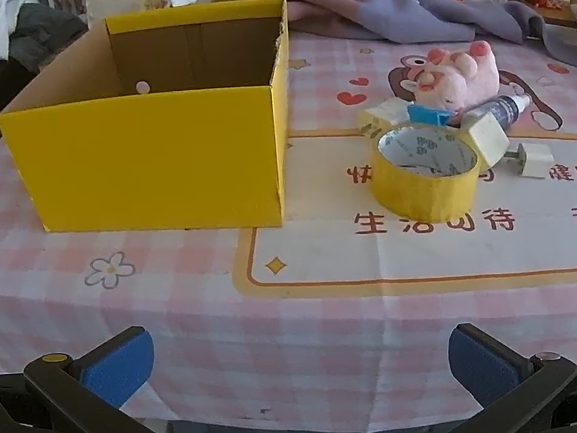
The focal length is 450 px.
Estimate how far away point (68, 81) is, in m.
0.381
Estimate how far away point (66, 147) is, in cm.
29.7
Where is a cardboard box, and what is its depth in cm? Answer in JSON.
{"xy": [191, 152], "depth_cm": 30.3}
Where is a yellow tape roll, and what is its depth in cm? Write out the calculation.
Pixel: (408, 185)
Endpoints: (372, 170), (477, 176)
Apparent size = √((477 - 372)² + (176 - 170)²) = 105 px
Physical size ≈ 8.3 cm
Distance = focal length · physical size / apparent size = 450 · 8.3 / 105 = 35.6 cm
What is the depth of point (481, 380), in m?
0.112
